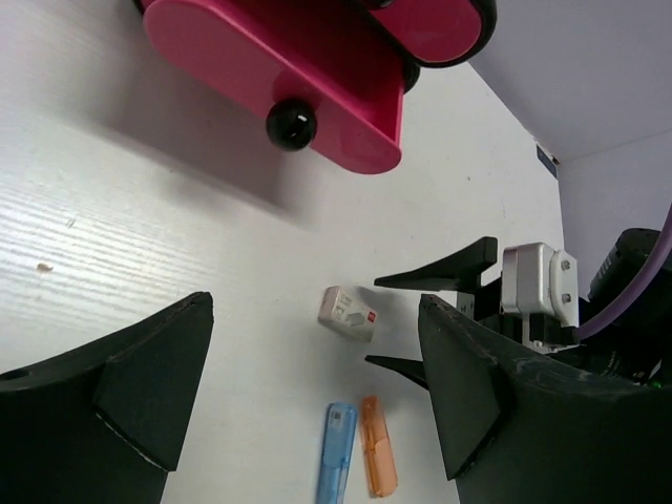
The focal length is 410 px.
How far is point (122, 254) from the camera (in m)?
0.255
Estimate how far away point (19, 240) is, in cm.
22.0
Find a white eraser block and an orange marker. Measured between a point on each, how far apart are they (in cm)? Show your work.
White eraser block: at (343, 314), depth ≈ 35.5 cm
Orange marker: at (381, 469), depth ≈ 36.0 cm
Gap in the image plane ≈ 14.2 cm
Depth gap = 36.0 - 35.5 = 0.5 cm
Distance = √(gap in the image plane² + depth gap²) = √(14.2² + 0.5²) = 14.2 cm
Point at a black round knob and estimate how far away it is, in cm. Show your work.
Location: (290, 121)
Opposite edges: (291, 99), (291, 150)
Span in the image = 150 - 99 = 51 px
Real span ≈ 2.9 cm
Distance = focal length · real span / span in the image = 410 · 2.9 / 51 = 23.3 cm
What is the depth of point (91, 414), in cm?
7.6
